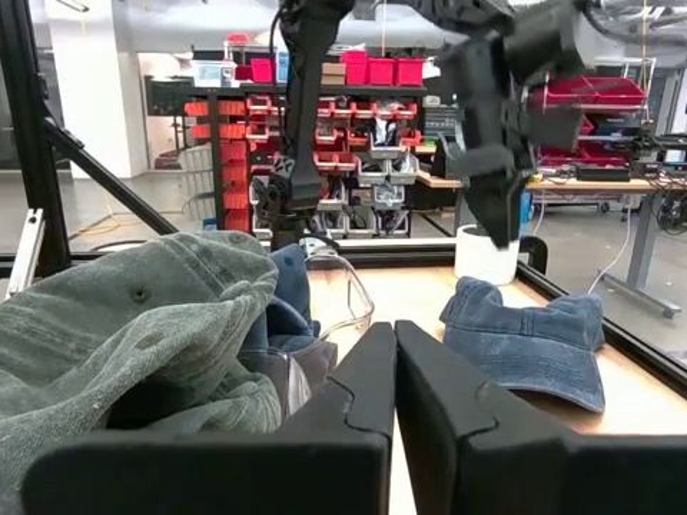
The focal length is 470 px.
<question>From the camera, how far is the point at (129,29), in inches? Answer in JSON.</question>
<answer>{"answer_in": 177.6}</answer>
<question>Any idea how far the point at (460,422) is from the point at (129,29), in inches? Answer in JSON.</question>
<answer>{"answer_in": 213.4}</answer>
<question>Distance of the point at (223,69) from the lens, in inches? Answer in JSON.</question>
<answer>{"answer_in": 109.2}</answer>
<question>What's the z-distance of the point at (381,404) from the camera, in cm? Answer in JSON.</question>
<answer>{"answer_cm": 6.6}</answer>
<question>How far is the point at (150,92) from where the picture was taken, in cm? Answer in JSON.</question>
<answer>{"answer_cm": 465.6}</answer>
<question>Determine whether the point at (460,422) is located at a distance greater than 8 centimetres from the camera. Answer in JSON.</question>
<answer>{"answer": false}</answer>
